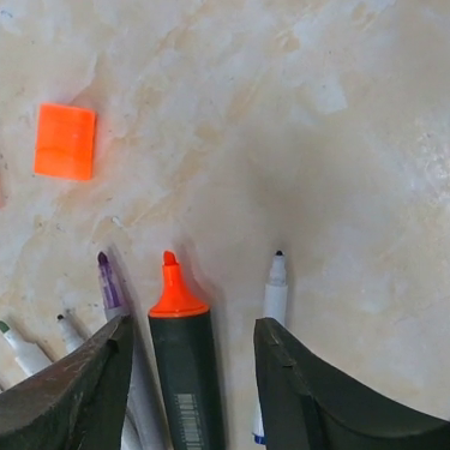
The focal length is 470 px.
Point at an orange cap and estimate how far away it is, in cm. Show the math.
Position in the image: (65, 129)
Endpoints: (62, 177), (68, 106)
Size in pixels = sqrt((68 - 62)^2 + (177 - 106)^2) = 71 px
Real size ≈ 3.0 cm
Distance from the camera = focal length * real size / size in pixels = 470 * 3.0 / 71 = 19.9 cm
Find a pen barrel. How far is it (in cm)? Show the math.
Position in the image: (185, 348)
Endpoints: (164, 395), (218, 386)
Size in pixels = sqrt((218 - 164)^2 + (395 - 386)^2) = 55 px
Real size ≈ 2.4 cm
Distance from the camera = focal length * real size / size in pixels = 470 * 2.4 / 55 = 20.5 cm
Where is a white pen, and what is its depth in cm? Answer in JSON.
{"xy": [275, 297], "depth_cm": 19.5}
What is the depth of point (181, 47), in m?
0.194
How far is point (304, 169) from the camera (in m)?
0.188
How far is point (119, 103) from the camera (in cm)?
20.6
